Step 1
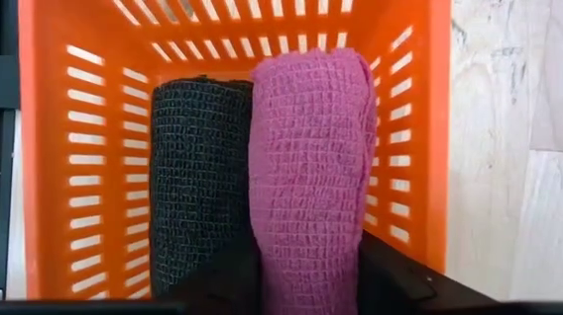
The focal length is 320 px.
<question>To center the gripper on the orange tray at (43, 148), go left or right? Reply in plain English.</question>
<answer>The orange tray at (43, 148)? left.</answer>
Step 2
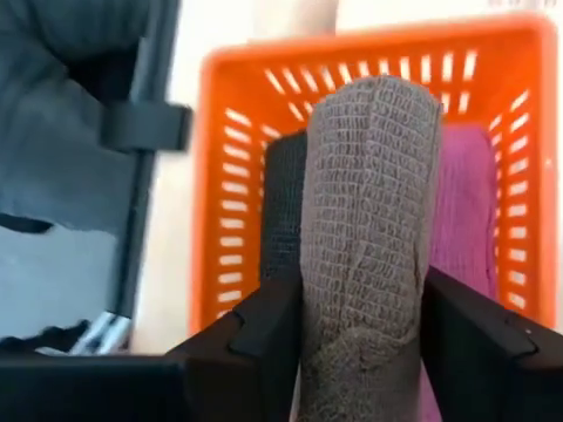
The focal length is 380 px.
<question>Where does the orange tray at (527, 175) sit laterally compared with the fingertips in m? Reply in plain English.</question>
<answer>From here, 0.052 meters to the right.</answer>
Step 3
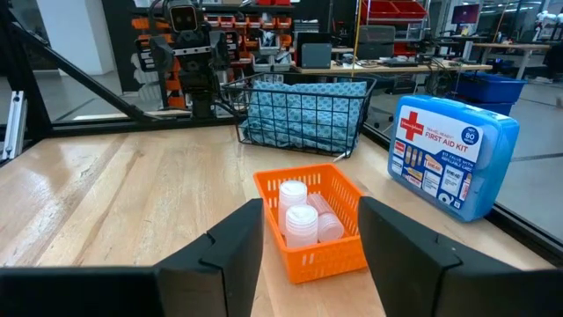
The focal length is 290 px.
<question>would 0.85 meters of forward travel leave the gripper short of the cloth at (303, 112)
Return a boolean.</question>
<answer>False</answer>
